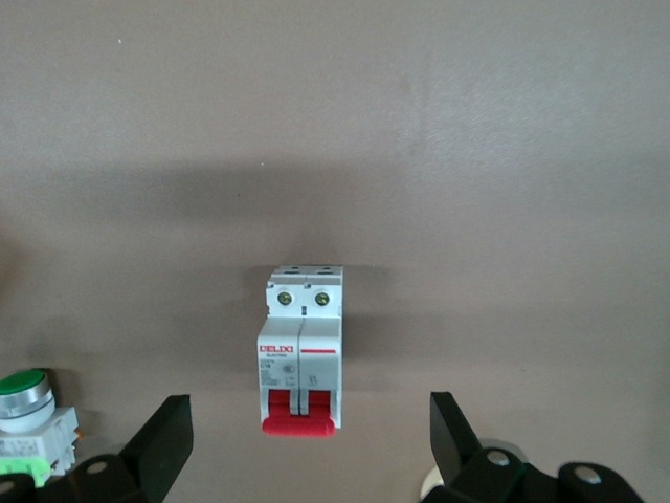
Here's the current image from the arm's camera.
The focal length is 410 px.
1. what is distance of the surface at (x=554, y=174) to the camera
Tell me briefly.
216 mm from the camera.
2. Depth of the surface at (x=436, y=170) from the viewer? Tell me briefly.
It's about 217 mm away.
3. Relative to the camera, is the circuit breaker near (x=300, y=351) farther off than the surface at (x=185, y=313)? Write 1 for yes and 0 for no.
0
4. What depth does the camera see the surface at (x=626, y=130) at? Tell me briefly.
209 mm.
